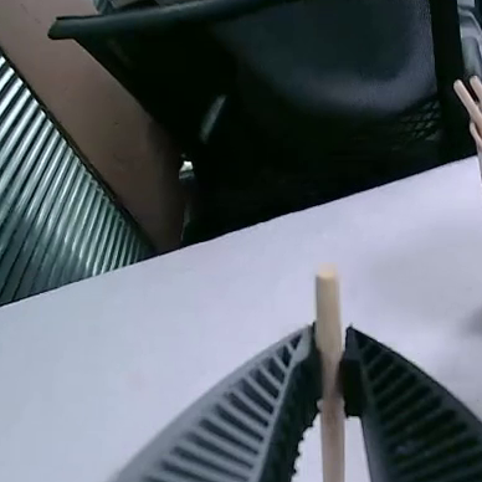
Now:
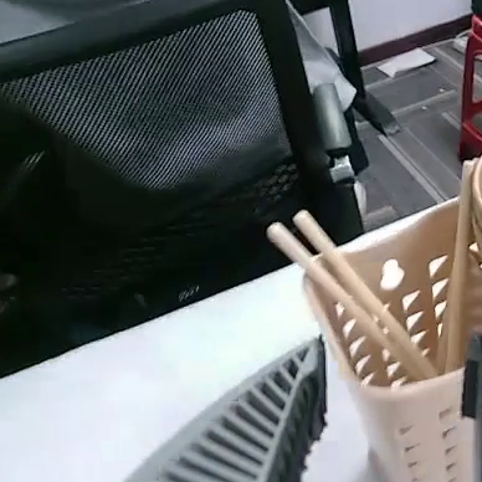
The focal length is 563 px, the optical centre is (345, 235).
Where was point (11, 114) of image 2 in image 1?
[232, 48]
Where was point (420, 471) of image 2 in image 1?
out of view
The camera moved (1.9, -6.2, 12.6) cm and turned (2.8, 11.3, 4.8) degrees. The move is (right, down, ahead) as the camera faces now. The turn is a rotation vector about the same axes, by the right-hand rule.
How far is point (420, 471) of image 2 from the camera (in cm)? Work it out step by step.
Match in image 1: out of view, so can't triangulate
Estimated depth ≈ 21.8 cm
